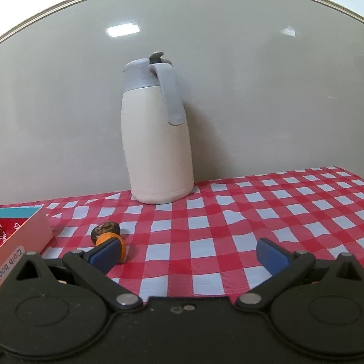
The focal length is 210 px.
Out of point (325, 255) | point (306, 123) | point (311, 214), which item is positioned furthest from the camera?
point (306, 123)

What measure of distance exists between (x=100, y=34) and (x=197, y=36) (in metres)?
0.239

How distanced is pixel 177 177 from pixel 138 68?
0.676 ft

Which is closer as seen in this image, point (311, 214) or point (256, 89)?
point (311, 214)

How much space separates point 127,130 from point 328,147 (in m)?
0.542

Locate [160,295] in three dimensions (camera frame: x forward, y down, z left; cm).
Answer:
(18.4, 11.1, 2.2)

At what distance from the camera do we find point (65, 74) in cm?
41.7

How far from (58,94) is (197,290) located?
1.747ft

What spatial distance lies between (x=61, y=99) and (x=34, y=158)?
18.4cm

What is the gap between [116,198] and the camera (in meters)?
0.415

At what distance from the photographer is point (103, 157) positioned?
1.610 ft

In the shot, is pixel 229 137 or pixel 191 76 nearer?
pixel 191 76

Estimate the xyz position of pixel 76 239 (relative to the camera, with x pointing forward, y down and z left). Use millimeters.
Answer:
(292, 89, 168)

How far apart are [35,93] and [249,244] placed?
0.607 m

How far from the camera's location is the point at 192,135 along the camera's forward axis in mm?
479

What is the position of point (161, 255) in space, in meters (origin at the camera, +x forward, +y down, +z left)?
(0.244, 0.090, 0.026)

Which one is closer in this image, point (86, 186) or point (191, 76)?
point (191, 76)

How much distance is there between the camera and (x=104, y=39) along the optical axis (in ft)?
1.298

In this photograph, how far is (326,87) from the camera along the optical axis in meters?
0.440

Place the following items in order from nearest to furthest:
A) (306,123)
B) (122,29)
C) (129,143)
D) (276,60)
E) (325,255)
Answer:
(325,255), (129,143), (122,29), (276,60), (306,123)

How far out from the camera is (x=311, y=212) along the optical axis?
0.285 m

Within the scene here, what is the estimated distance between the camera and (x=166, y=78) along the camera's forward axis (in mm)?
283

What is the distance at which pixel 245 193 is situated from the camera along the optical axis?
1.265 ft
